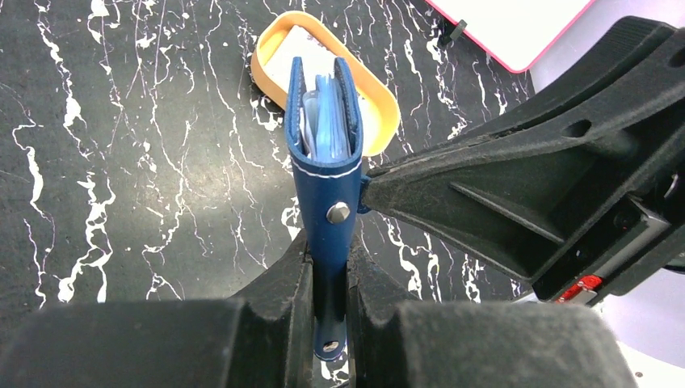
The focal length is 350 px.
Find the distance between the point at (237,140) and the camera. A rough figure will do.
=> 39cm.
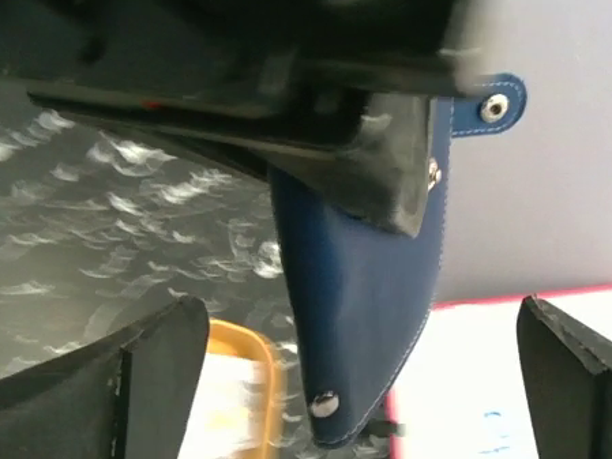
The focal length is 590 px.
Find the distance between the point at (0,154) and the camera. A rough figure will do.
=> 44cm.
